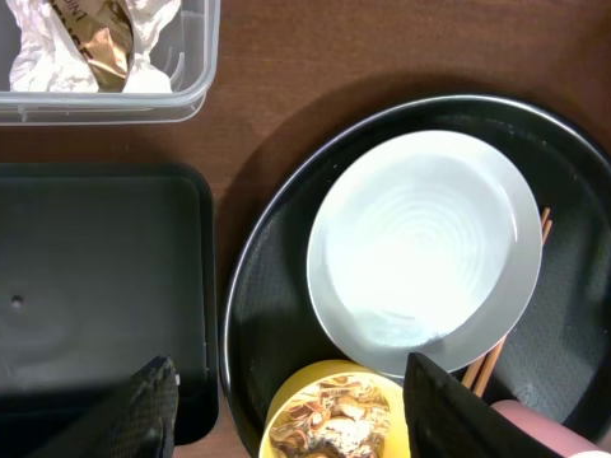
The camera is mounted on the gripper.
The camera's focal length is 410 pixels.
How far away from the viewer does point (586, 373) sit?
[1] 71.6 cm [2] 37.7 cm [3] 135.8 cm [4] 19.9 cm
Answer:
[2] 37.7 cm
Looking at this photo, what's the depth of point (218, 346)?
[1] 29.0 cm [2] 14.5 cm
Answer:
[1] 29.0 cm
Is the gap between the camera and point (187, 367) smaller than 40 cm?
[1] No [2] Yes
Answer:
[2] Yes
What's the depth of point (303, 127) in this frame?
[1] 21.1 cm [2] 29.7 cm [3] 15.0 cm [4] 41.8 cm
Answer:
[2] 29.7 cm
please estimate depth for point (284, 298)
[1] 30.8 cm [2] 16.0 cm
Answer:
[1] 30.8 cm
